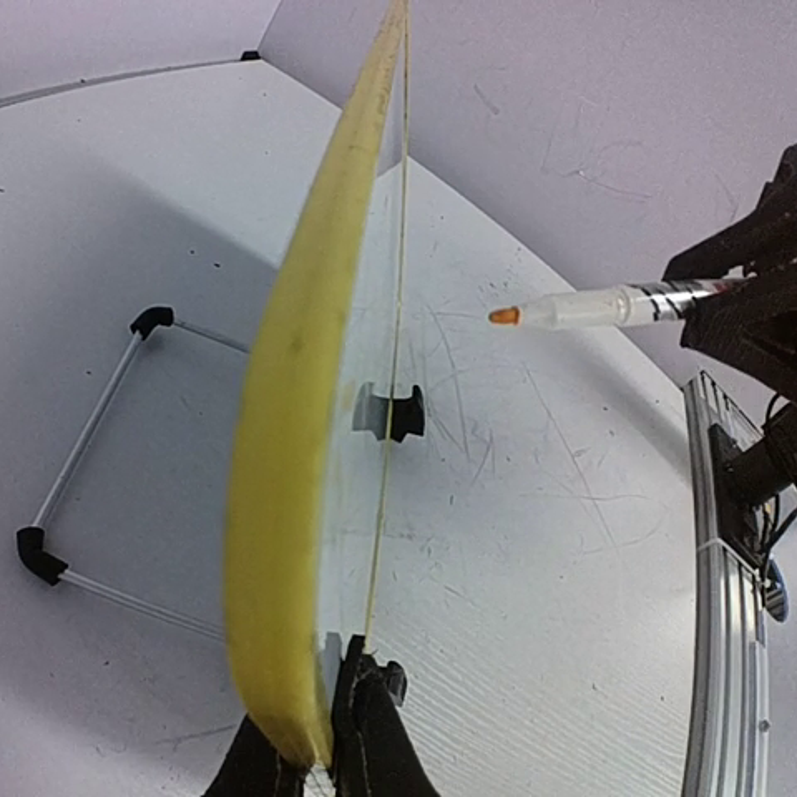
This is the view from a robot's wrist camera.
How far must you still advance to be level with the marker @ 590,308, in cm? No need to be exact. Roughly 6 cm ahead of the tips.
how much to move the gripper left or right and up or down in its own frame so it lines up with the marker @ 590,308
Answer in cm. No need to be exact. Move 6 cm right and 5 cm up.
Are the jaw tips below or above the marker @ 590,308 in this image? The jaw tips appear below the marker @ 590,308 in the image.
